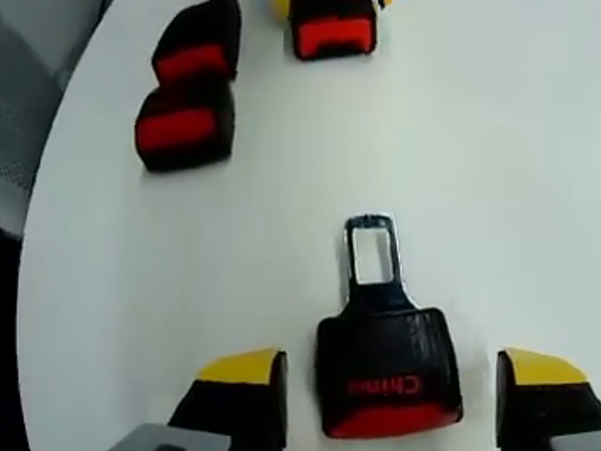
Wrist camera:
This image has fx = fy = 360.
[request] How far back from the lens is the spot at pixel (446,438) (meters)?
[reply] 0.115
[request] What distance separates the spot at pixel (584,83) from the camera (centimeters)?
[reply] 17.7
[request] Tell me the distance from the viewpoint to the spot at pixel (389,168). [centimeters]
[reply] 16.9
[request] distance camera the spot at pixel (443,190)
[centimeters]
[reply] 16.0
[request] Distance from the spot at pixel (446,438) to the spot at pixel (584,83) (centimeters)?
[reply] 24.2
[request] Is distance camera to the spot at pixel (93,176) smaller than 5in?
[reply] No.
